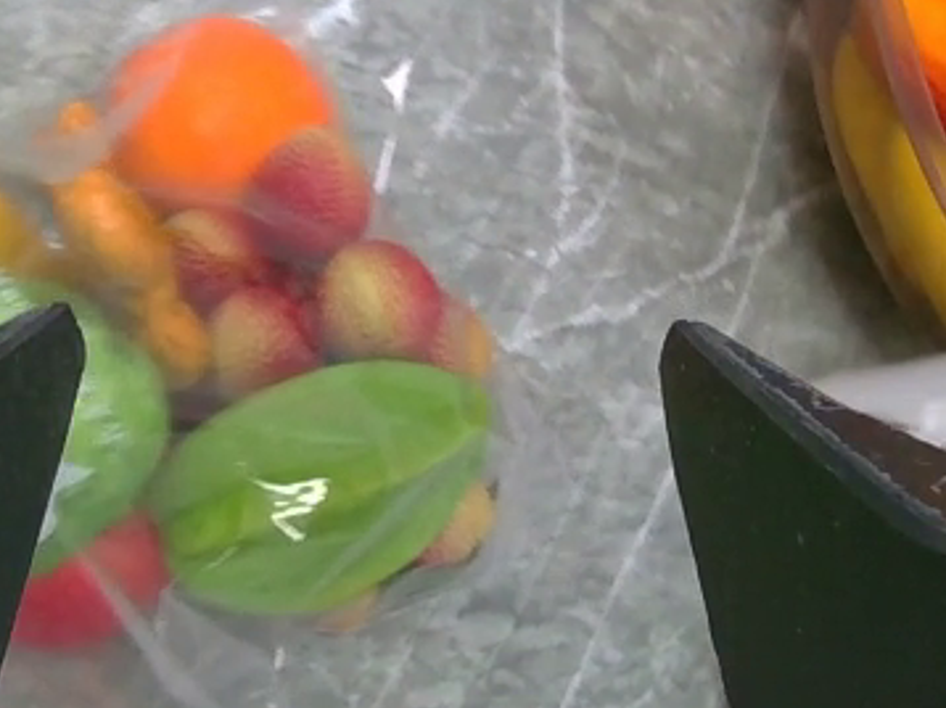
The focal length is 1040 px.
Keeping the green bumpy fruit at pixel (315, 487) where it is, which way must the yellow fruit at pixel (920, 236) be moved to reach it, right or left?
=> left
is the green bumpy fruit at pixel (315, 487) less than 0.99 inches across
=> no
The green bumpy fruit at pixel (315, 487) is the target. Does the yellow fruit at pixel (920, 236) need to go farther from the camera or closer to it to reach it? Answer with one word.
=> closer
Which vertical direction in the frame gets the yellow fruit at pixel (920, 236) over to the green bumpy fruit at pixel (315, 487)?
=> down
